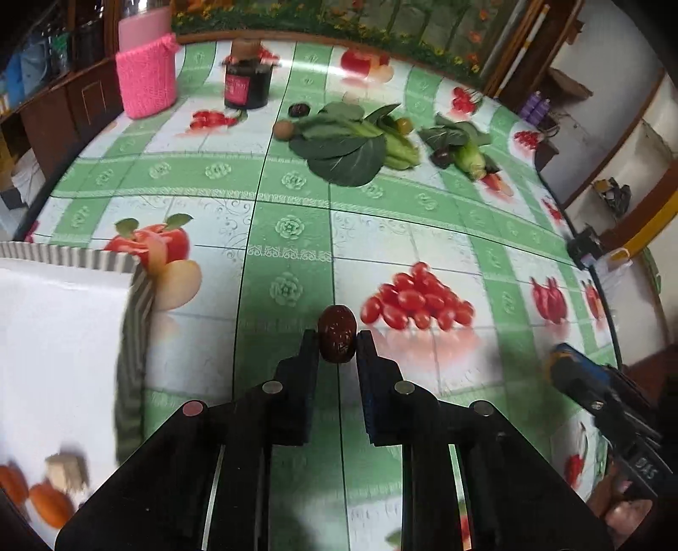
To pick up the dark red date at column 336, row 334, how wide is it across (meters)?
0.018 meters
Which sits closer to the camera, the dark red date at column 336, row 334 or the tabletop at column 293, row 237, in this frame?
the dark red date
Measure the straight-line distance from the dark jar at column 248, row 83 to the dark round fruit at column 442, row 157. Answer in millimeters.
247 millimeters
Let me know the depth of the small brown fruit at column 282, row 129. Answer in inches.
8.8 inches
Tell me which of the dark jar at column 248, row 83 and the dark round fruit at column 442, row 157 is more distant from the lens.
the dark round fruit
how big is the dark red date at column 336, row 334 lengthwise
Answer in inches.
1.1 inches
